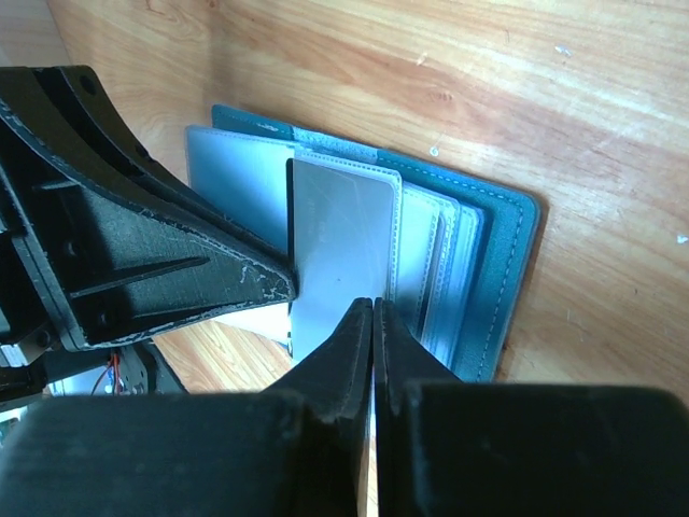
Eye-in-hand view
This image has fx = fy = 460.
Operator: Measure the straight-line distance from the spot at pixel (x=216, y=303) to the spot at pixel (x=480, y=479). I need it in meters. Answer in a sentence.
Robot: The vector from the spot at pixel (x=216, y=303) to the spot at pixel (x=480, y=479) has a length of 0.167 meters.
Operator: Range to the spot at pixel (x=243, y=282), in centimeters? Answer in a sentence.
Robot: The spot at pixel (x=243, y=282) lies at roughly 18.2 centimeters from the camera.
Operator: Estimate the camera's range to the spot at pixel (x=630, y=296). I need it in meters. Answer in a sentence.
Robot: The spot at pixel (x=630, y=296) has a depth from the camera of 0.103 meters.
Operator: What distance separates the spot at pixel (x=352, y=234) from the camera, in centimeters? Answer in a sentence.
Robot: The estimated depth of the spot at pixel (x=352, y=234) from the camera is 15.6 centimeters.
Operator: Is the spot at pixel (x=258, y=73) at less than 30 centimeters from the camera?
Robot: yes
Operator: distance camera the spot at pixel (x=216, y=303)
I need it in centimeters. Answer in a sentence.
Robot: The spot at pixel (x=216, y=303) lies at roughly 18.6 centimeters from the camera.
